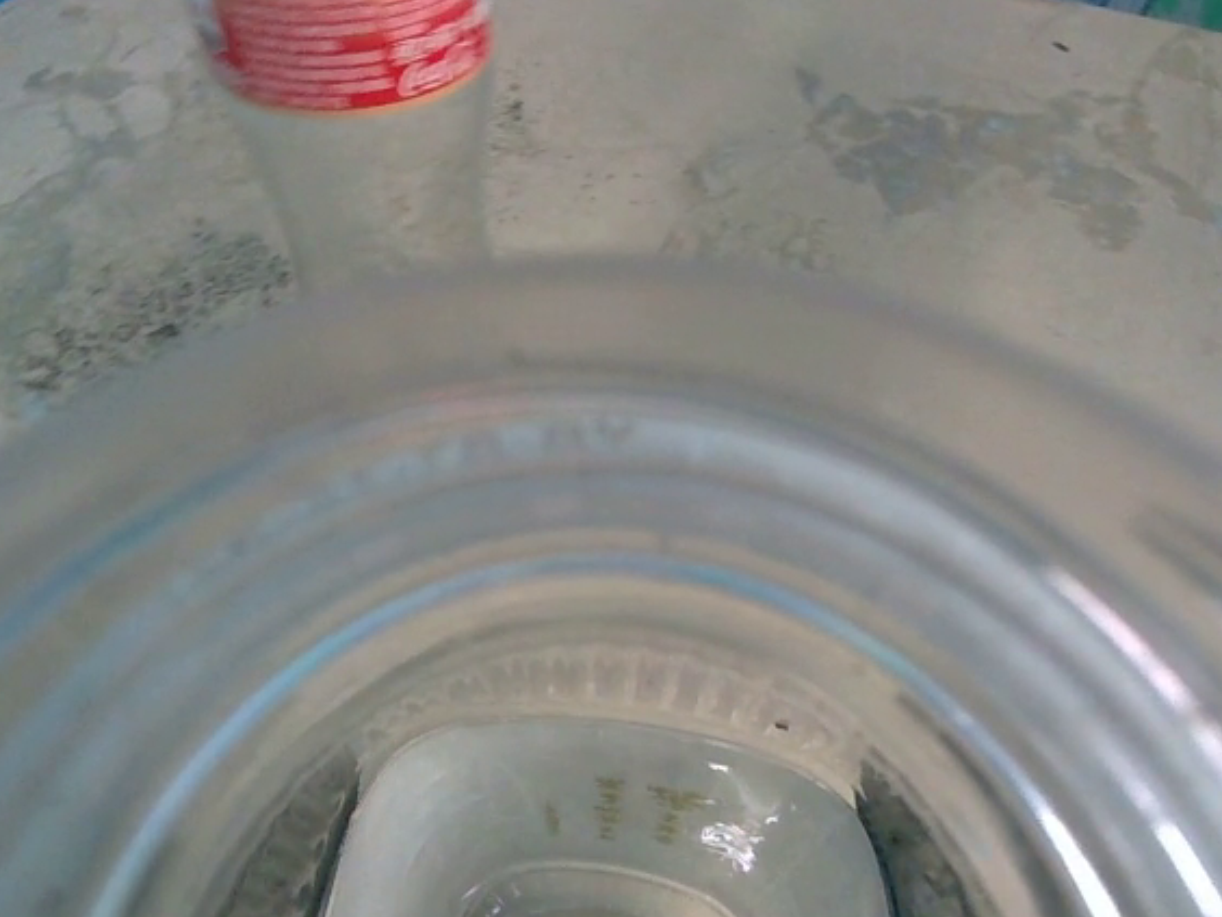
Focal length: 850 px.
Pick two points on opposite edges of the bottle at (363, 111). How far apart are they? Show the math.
Real span ≈ 5.4 cm
Edges: (232, 116), (485, 107)
Span in the image = sqrt((485 - 232)^2 + (116 - 107)^2) = 253 px
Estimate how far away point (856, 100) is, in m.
0.40
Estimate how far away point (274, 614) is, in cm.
23.3
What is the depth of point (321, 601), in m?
0.23
